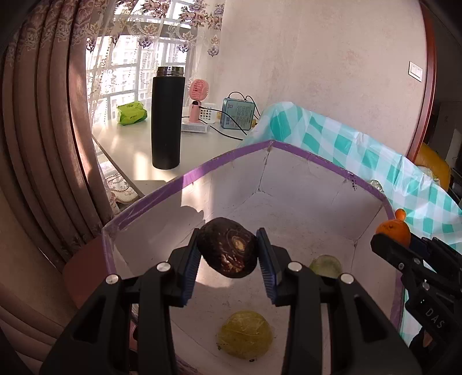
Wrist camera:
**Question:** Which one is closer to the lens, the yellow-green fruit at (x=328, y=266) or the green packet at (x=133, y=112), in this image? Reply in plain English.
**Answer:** The yellow-green fruit, it seems.

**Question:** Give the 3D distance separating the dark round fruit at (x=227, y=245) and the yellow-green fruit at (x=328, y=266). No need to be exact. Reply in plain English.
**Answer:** About 18 cm.

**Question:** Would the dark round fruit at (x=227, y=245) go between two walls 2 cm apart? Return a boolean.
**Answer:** False

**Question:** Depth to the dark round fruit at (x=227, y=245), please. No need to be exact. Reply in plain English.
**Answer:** Close to 10 cm.

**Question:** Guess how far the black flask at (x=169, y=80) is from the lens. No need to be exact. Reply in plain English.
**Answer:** That's 27 cm.

